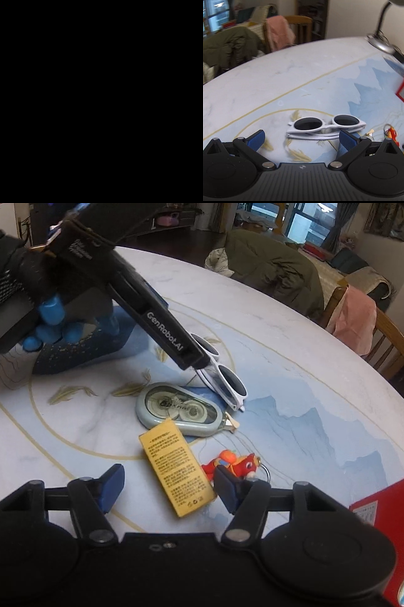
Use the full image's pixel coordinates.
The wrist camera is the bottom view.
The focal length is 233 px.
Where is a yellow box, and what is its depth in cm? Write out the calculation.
Location: (177, 470)
Endpoints: (155, 425), (198, 509)
Apparent size = √((198 - 155)² + (509 - 425)²) = 94 px
Real size ≈ 7.3 cm
Depth = focal length × real size / apparent size = 233 × 7.3 / 94 = 18.1 cm
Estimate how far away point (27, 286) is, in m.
0.122
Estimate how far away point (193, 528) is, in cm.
17.6
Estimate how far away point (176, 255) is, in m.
2.414
